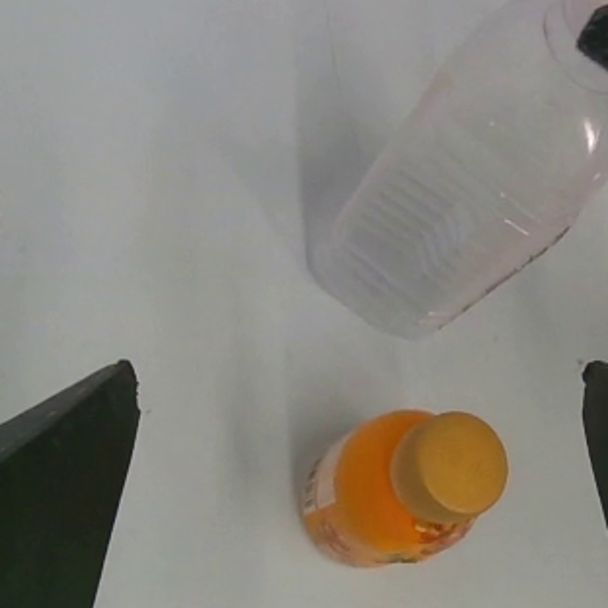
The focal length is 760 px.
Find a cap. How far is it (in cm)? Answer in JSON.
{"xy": [449, 464], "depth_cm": 27.9}
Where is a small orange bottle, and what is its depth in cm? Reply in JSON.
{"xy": [406, 484], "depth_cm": 28.3}
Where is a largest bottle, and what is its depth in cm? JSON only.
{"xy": [519, 131], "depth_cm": 27.8}
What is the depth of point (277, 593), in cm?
35.3
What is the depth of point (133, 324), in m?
0.375
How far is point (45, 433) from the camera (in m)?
0.107
